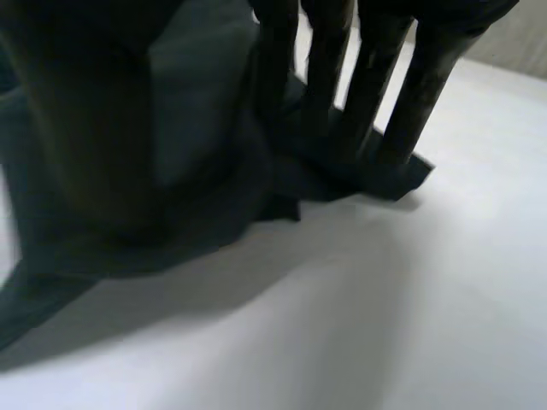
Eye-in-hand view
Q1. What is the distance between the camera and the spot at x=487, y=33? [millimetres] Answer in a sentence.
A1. The distance from the camera to the spot at x=487, y=33 is 568 millimetres.

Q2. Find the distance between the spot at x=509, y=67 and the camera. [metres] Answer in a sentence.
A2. The z-distance from the camera to the spot at x=509, y=67 is 0.561 metres.

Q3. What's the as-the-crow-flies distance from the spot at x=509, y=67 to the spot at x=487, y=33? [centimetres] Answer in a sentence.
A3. The direct distance between the spot at x=509, y=67 and the spot at x=487, y=33 works out to 7.0 centimetres.

